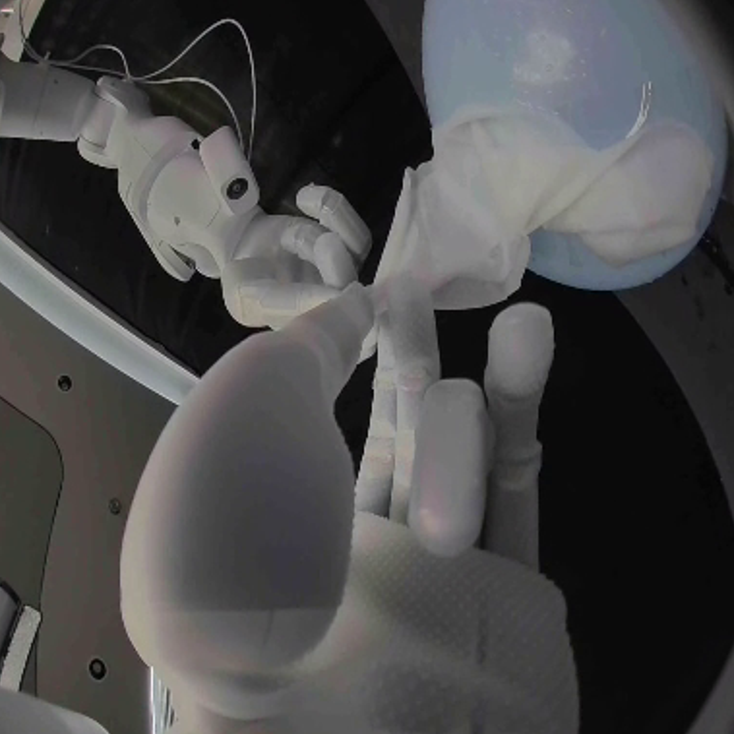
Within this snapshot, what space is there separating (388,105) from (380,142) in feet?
0.403

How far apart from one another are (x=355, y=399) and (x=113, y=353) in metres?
1.445

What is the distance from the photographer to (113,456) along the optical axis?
89.8 centimetres

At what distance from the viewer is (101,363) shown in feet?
3.218

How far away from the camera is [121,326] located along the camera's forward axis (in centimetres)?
115.3

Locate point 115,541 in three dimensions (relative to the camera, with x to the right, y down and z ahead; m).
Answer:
(-1.141, 0.627, 0.733)

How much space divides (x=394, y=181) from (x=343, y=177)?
0.210 m

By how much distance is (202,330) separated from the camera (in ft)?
4.637

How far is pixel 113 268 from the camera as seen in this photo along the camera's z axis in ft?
3.064

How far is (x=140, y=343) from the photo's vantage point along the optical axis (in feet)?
4.180

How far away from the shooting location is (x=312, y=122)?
83.1 cm

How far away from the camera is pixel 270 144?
2.814 ft

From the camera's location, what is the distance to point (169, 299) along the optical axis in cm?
119.2

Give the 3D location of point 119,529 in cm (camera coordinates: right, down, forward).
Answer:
(-114.9, 59.7, 77.6)

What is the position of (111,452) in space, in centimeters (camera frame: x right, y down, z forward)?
(-128.5, 32.5, 89.5)

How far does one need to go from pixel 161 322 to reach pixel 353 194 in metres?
1.272
